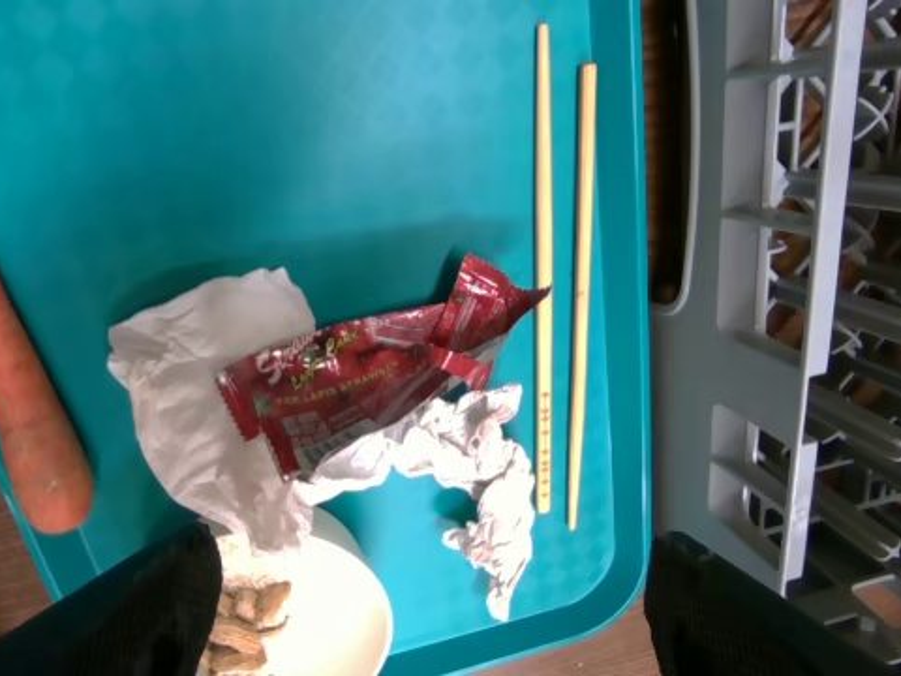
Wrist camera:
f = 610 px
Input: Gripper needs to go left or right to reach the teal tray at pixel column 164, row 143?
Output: Left.
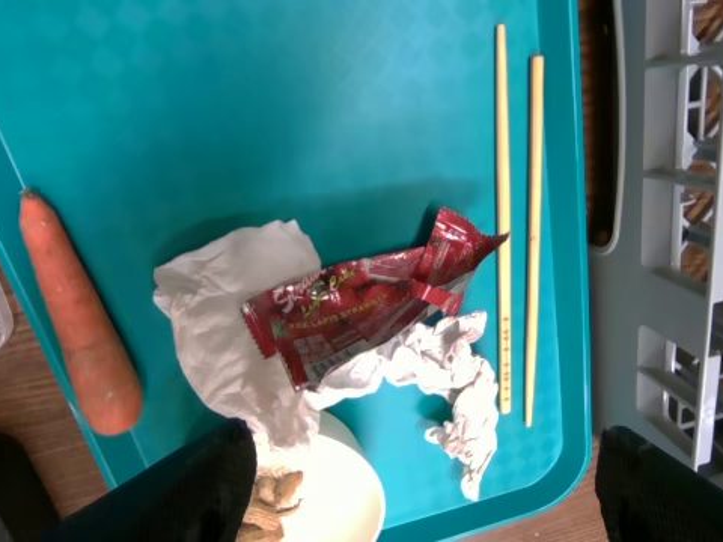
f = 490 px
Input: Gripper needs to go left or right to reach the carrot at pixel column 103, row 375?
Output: Left.
